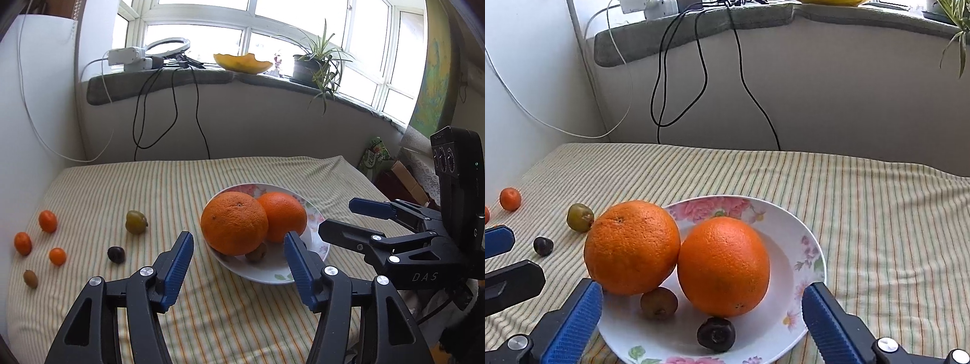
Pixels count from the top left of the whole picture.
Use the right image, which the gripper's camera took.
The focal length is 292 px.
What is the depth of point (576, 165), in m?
0.461
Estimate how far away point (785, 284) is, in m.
0.207
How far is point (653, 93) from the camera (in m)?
0.519
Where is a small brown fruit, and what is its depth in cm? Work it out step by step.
Position in the image: (658, 302)
Edge pixels: (640, 304), (678, 304)
Size in pixels = 678 − 640 = 38 px
True size ≈ 2.8 cm
Depth = focal length × true size ÷ size in pixels = 292 × 2.8 ÷ 38 = 21.5 cm
